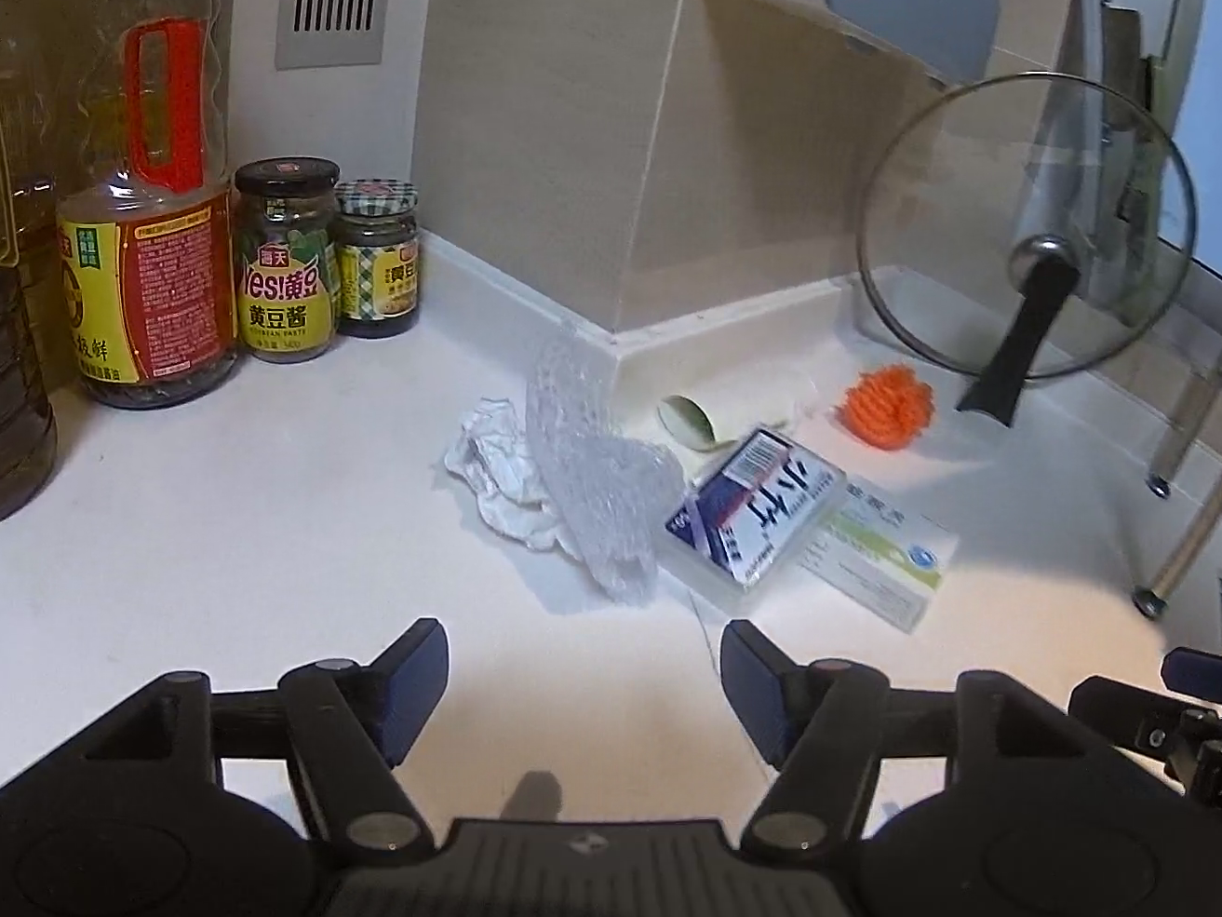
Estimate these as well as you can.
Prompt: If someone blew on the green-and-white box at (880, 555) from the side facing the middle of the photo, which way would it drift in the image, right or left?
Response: right

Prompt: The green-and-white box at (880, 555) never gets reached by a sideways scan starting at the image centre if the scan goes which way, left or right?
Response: left

